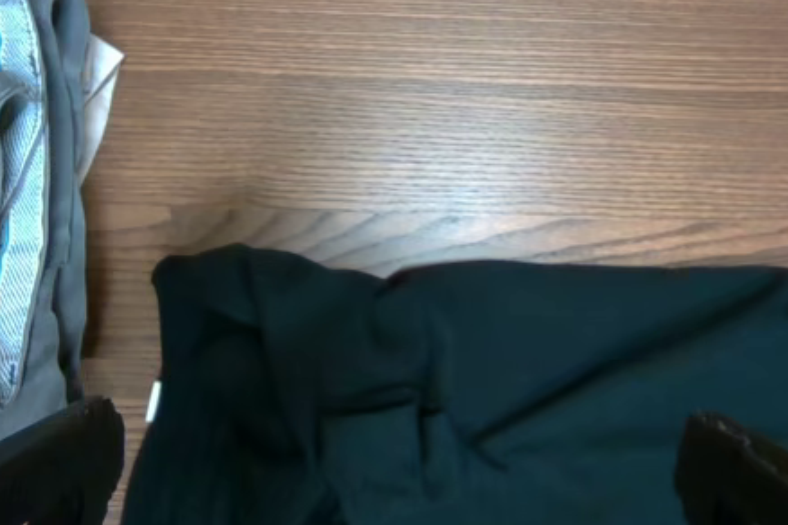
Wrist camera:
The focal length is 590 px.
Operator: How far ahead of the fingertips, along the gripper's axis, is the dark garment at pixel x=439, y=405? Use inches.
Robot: About 8.5 inches.
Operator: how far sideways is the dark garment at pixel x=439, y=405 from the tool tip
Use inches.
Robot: Right: 1.0 inches.
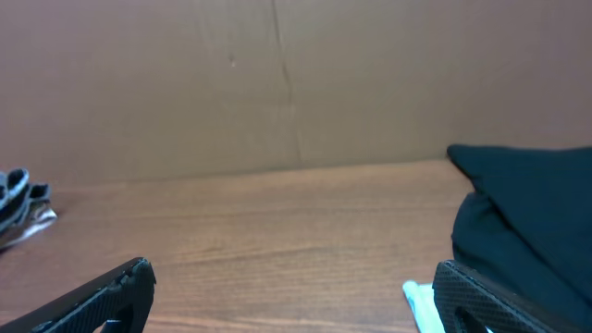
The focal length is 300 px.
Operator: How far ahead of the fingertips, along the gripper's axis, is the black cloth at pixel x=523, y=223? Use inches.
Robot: About 9.6 inches.
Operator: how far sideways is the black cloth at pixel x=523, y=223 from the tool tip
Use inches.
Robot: Right: 11.4 inches.
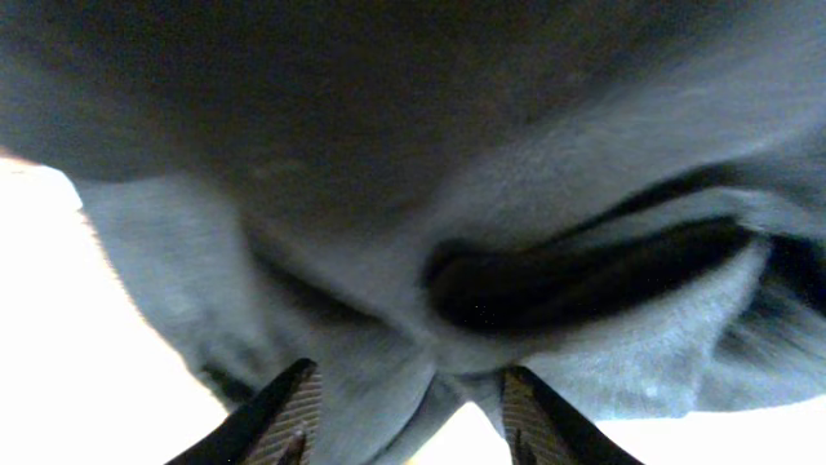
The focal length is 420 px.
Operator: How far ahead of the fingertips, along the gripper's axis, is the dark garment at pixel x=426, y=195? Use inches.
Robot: About 0.8 inches.
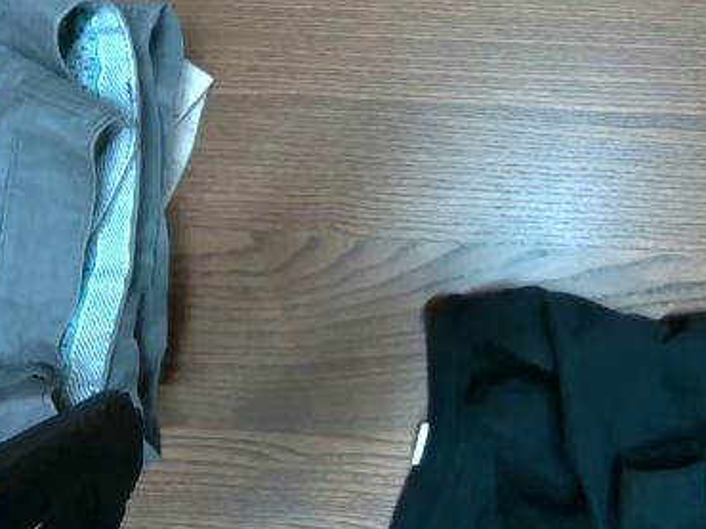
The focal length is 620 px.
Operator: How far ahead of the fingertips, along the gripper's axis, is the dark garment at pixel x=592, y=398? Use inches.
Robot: About 7.4 inches.
